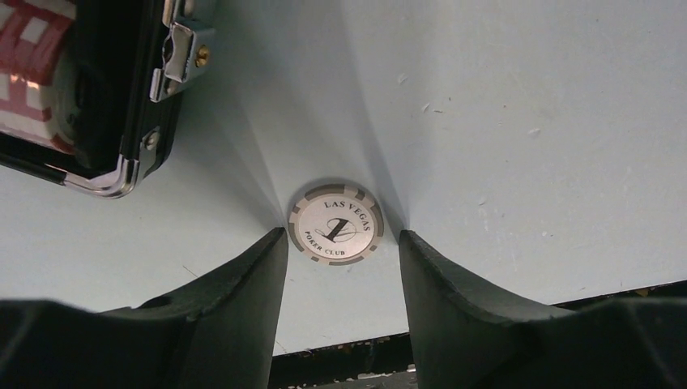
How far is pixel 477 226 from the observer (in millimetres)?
149

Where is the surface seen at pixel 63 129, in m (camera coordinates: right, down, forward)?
(-0.070, -0.016, 0.085)

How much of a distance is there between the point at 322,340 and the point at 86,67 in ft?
0.526

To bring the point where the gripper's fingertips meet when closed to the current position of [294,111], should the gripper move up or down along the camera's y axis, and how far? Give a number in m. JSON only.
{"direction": "up", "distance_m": 0.048}

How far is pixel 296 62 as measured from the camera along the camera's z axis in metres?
0.117

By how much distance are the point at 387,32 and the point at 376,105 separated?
0.079 ft

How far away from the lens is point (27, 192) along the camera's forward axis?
144mm

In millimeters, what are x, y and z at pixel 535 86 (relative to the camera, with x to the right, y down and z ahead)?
(65, -38, 119)

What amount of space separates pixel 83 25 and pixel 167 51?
0.053ft

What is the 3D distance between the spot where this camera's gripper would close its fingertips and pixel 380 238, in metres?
0.017

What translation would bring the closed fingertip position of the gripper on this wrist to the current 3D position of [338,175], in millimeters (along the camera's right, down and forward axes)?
(-1, -26, -12)

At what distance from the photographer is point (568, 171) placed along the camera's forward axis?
0.135 meters

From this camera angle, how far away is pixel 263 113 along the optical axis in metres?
0.125

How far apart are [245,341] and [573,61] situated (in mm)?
133

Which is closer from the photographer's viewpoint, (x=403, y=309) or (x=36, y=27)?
(x=36, y=27)

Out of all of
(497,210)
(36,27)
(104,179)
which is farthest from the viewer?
(497,210)

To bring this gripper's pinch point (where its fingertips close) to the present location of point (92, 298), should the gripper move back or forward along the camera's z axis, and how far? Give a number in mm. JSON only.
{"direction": "forward", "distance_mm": 25}

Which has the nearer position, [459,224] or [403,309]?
[459,224]

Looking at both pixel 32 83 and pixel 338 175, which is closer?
pixel 32 83

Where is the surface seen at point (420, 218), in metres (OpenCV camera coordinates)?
(0.031, 0.010, 0.147)

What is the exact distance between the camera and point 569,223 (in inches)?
5.79

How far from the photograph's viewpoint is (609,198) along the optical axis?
0.462 feet

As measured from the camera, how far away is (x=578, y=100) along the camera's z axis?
0.398ft

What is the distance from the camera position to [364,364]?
198 mm

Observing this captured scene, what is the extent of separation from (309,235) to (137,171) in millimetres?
71

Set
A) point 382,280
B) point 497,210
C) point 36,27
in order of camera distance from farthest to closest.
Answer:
point 382,280, point 497,210, point 36,27

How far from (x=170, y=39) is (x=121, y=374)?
0.072 meters
